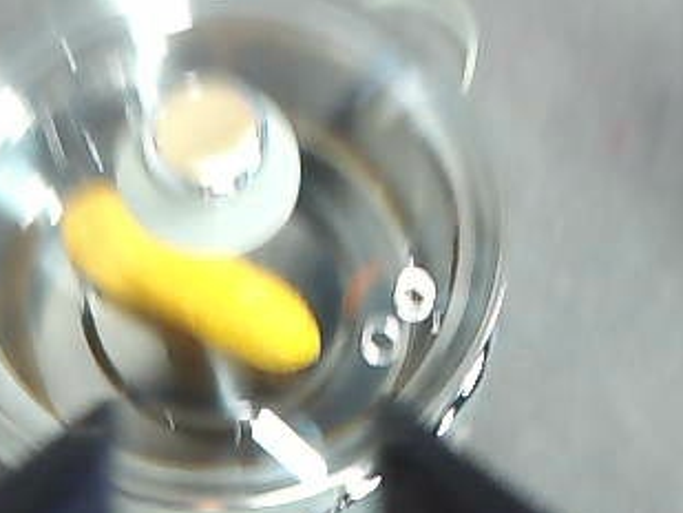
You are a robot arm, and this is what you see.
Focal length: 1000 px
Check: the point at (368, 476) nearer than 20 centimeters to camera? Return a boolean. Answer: False
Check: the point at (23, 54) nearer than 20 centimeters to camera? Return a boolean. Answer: False
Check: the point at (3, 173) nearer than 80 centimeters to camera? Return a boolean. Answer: True
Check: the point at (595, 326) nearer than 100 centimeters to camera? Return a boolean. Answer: True
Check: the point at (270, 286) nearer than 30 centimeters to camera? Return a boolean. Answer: False
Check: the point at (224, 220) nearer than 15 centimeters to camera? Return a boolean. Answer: False
